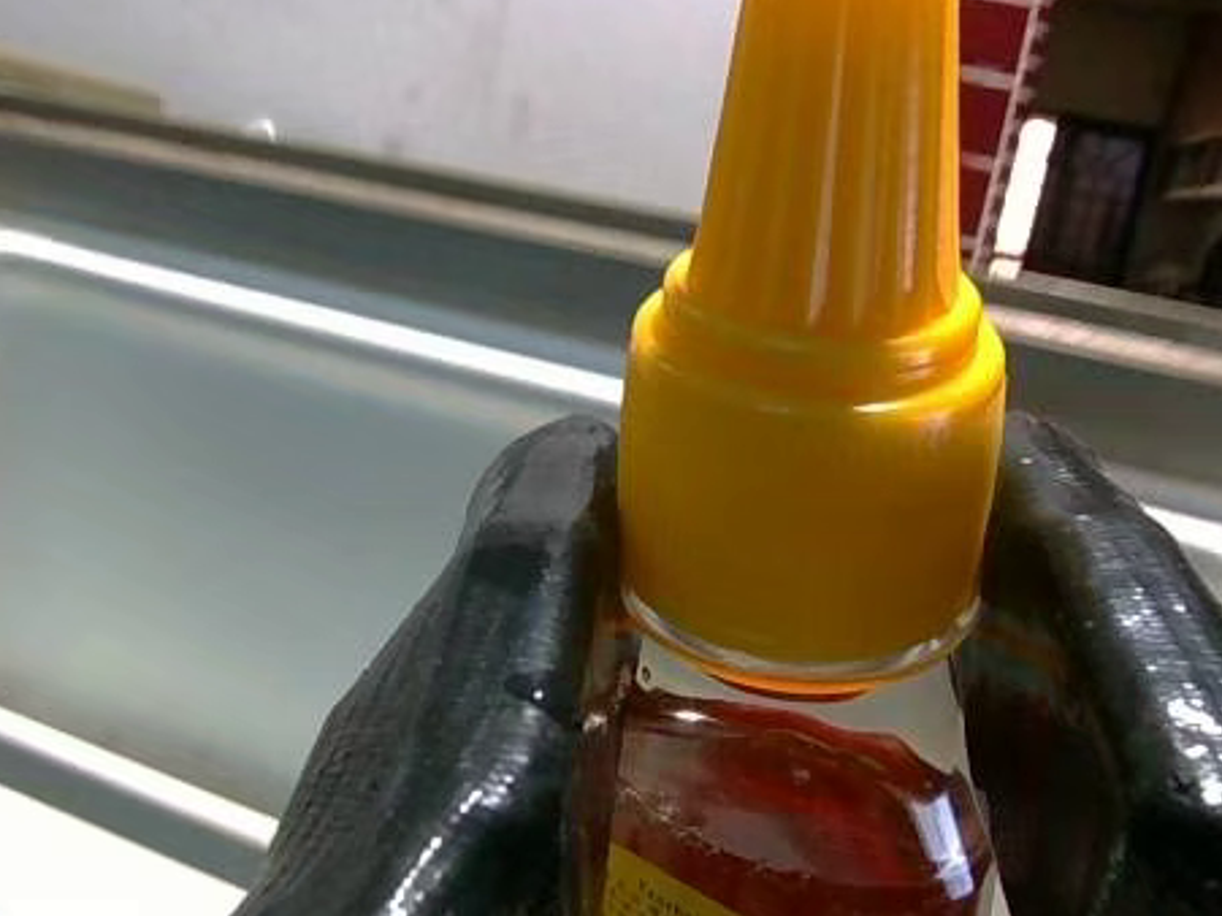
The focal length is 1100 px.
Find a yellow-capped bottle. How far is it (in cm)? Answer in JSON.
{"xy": [814, 394], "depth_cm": 6.9}
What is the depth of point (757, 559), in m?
0.074
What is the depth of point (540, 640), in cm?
6.5
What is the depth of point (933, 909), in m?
0.083
